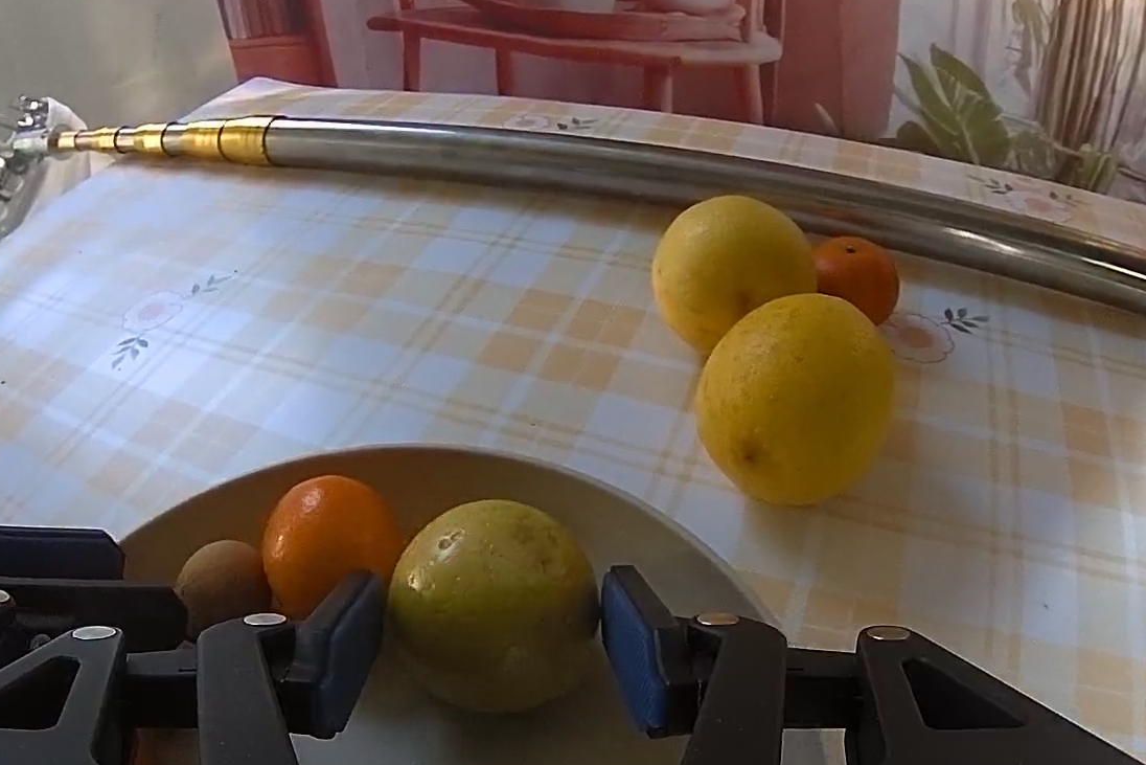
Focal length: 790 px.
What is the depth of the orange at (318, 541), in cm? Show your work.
Physical span ≈ 3.0 cm
Edge pixels: (265, 568), (389, 508)
Apparent span = √((389 − 265)² + (568 − 508)²) = 138 px
Distance from the camera = focal length × physical span ÷ apparent span = 790 × 3.0 ÷ 138 = 17.2 cm
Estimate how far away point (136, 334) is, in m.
0.34
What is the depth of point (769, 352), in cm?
20.5
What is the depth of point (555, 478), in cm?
20.4
